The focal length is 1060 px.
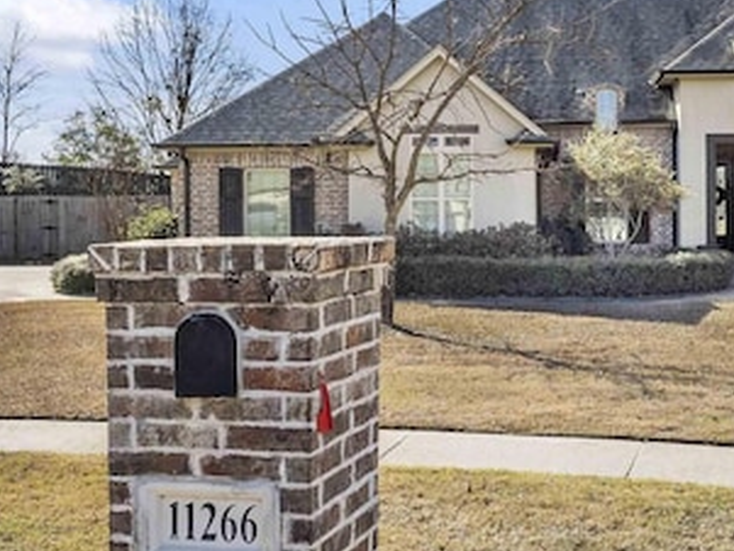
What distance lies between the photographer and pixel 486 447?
7.35 metres

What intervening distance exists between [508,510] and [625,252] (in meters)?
14.8

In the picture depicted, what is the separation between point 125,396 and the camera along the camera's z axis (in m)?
3.56

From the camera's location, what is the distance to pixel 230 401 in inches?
136

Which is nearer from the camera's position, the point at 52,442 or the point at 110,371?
the point at 110,371

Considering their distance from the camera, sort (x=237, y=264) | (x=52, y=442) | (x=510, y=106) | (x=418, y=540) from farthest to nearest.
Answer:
1. (x=510, y=106)
2. (x=52, y=442)
3. (x=418, y=540)
4. (x=237, y=264)

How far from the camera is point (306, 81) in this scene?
23185 mm

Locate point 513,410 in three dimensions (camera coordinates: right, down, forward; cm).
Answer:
(117, 108, 848)

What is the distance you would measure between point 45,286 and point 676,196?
11745 millimetres

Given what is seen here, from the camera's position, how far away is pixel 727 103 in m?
21.2

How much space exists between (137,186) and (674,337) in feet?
72.1

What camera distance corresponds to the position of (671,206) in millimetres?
19608

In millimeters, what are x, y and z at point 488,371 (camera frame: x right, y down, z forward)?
(1211, 955, 10552)

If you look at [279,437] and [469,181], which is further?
[469,181]

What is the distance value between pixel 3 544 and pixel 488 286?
12573 mm

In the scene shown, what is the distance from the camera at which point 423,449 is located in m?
7.34

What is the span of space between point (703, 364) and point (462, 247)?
8.88 meters

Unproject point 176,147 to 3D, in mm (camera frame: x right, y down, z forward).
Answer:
(-3908, -2688, 22931)

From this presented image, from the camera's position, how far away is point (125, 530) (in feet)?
11.9

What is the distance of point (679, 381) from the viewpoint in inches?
386

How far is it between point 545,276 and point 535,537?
12295 millimetres

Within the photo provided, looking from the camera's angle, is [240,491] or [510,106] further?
[510,106]

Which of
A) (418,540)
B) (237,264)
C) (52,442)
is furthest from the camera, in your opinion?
(52,442)
